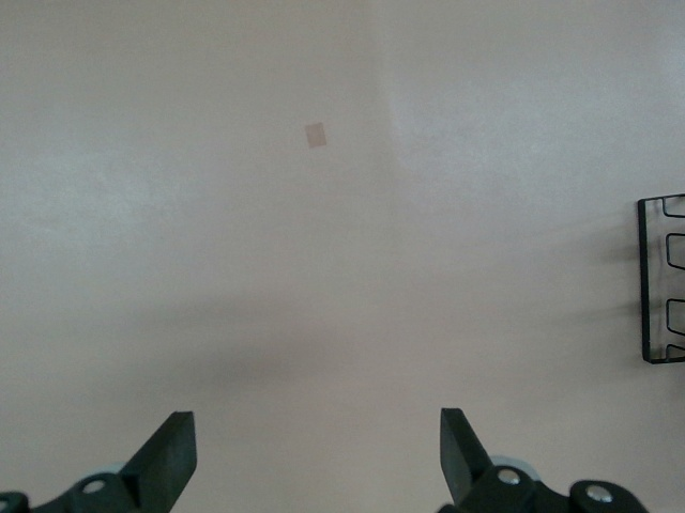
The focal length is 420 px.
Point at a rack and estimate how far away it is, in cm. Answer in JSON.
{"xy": [659, 213], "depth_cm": 54.8}
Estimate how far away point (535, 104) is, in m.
0.537
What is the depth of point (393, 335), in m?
0.576
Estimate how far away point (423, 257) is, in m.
0.563
